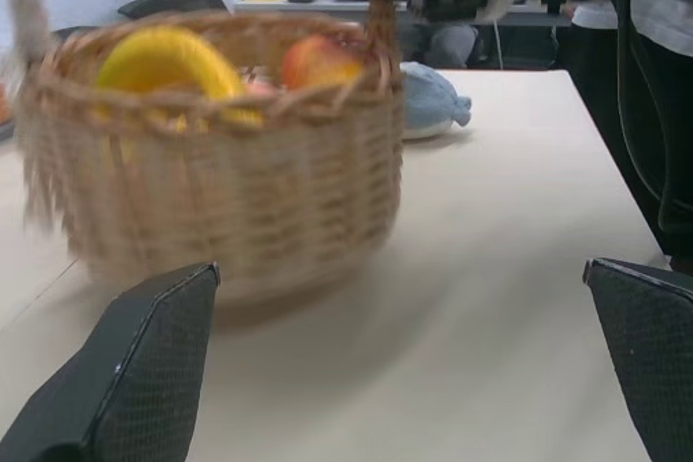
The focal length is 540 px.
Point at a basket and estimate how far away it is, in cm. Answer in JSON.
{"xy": [288, 202], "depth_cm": 23.6}
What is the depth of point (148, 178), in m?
0.220
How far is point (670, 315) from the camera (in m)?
0.077
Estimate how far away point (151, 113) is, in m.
0.206
